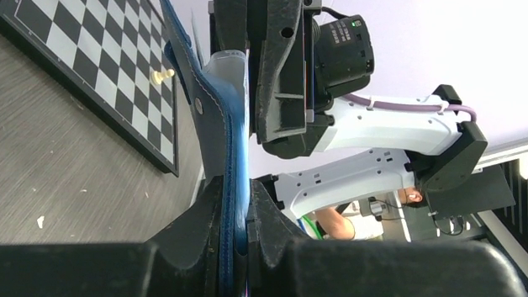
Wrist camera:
[INFO] the chessboard at (76, 13) distance from fingertips: 35.2 cm
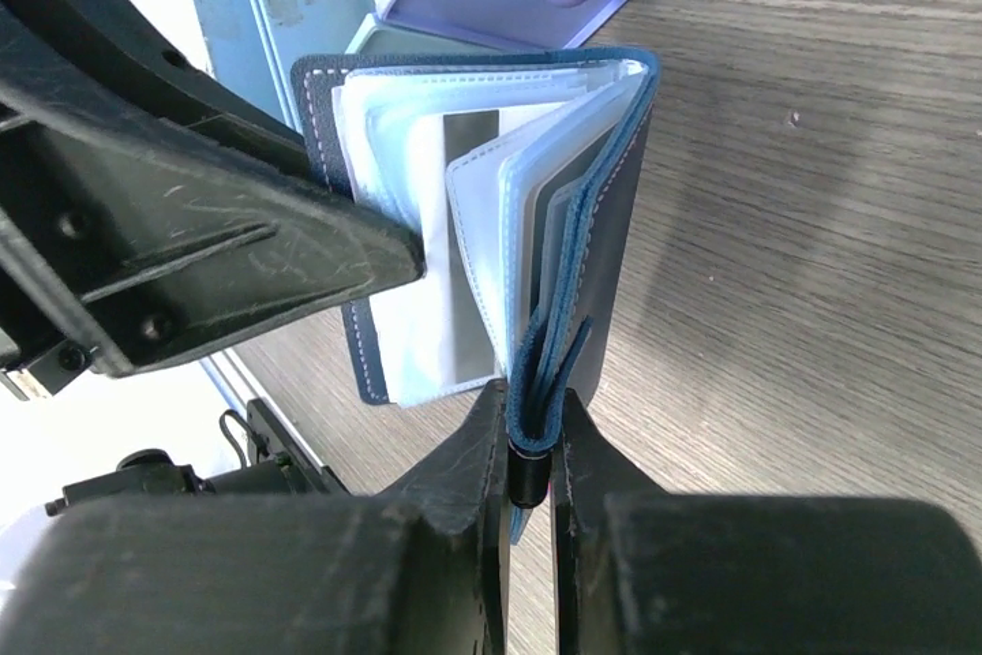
[INFO] the wallet at (484, 143) distance from fingertips: 6.2 cm
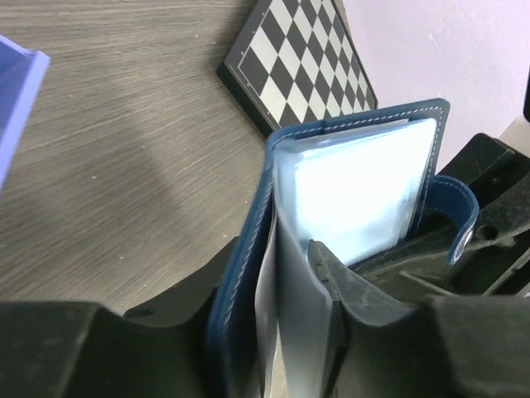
[INFO] the card holder at (232, 350) distance from fingertips: 7.4 cm
